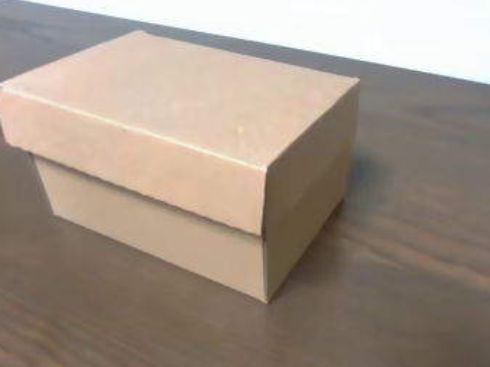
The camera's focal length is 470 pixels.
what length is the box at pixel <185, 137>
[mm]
235
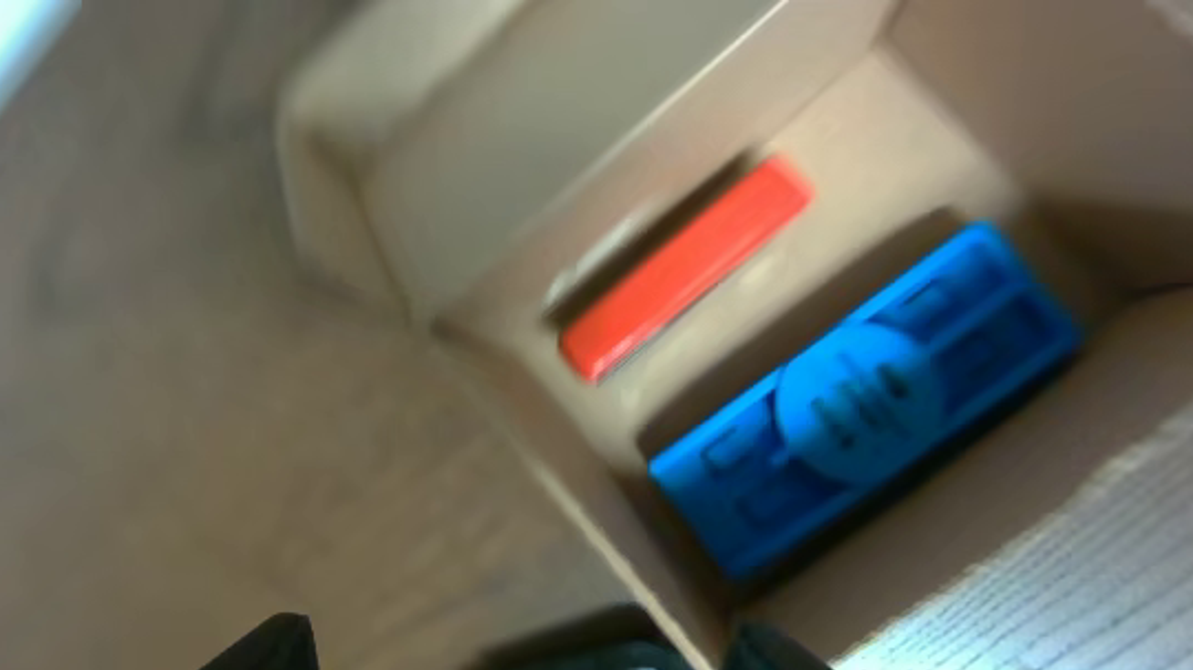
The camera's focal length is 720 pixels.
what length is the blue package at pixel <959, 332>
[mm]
139
